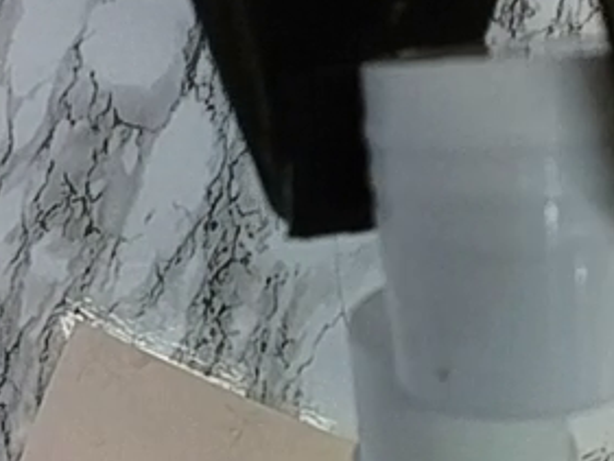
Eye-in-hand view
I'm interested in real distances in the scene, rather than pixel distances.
Prompt: how far the spot at pixel (223, 422) from the spot at pixel (147, 451)
Response: 27 millimetres

Prompt: What's the depth to the spot at pixel (241, 195)?
Response: 255 millimetres

Prompt: How far into the scene is the spot at pixel (147, 451), counting from the camera?
Response: 228 millimetres

